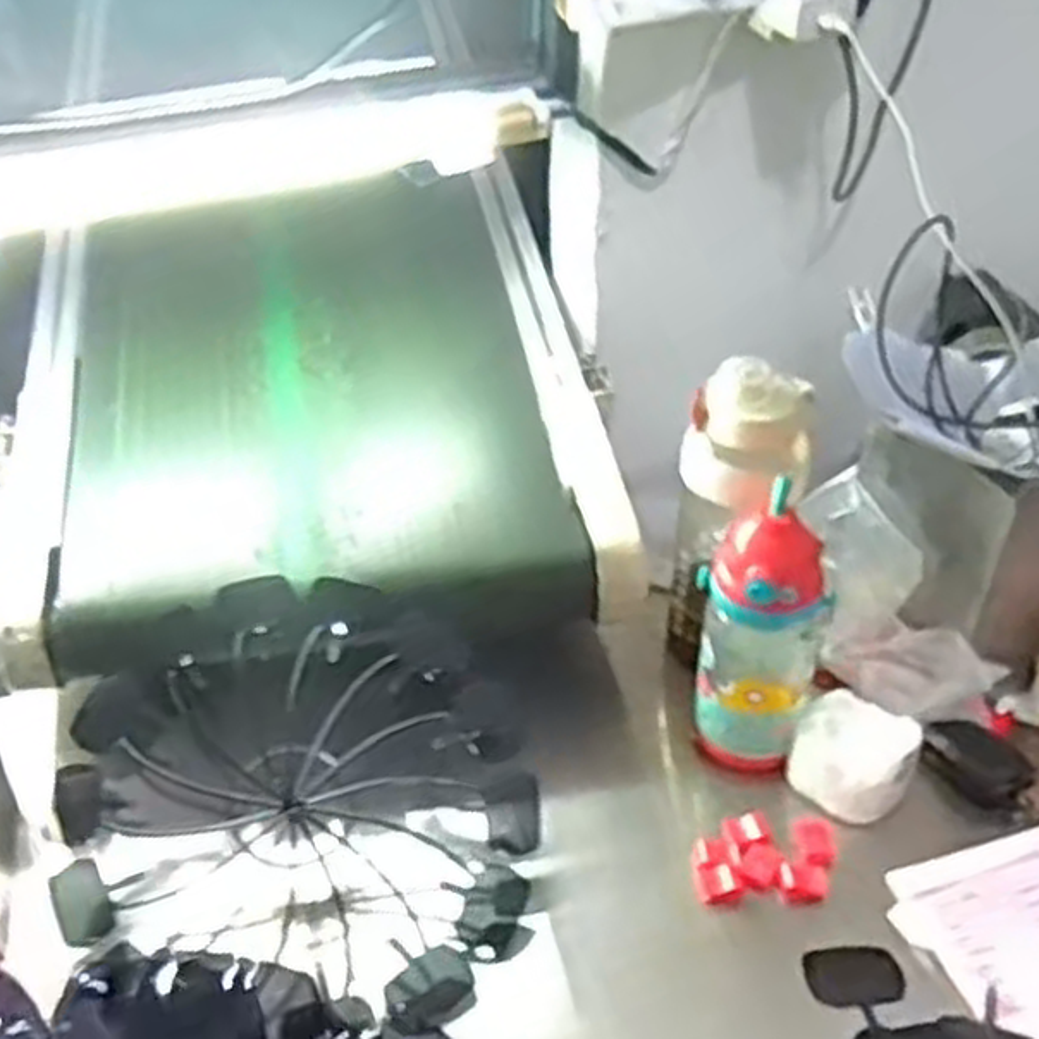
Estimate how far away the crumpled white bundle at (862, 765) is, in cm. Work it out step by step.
Edges: (794, 733), (909, 784)
Physical size ≈ 8.8 cm
Size in the image = √((909 − 794)² + (784 − 733)²) = 126 px
Focal length ≈ 1180 px
Depth = focal length × physical size ÷ size in the image = 1180 × 8.8 ÷ 126 = 82.4 cm
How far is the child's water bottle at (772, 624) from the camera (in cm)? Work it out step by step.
Edges: (778, 475), (762, 773)
Physical size ≈ 20.8 cm
Size in the image = √((778 − 762)² + (773 − 475)²) = 298 px
Depth = focal length × physical size ÷ size in the image = 1180 × 20.8 ÷ 298 = 82.4 cm
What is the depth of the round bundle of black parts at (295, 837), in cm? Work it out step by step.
Edges: (55, 809), (538, 809)
Physical size ≈ 33.6 cm
Size in the image = 538 − 55 = 483 px
Depth = focal length × physical size ÷ size in the image = 1180 × 33.6 ÷ 483 = 82.1 cm
